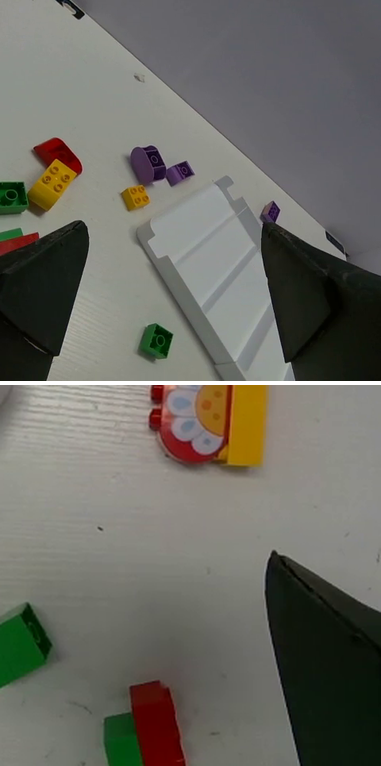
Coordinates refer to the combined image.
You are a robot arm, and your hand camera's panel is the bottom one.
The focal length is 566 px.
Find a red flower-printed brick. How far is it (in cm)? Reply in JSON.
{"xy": [193, 408], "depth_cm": 30.7}
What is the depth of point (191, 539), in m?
0.34
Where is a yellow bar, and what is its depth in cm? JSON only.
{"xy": [249, 408], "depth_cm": 30.8}
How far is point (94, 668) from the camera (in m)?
0.34
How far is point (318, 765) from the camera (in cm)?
10.8
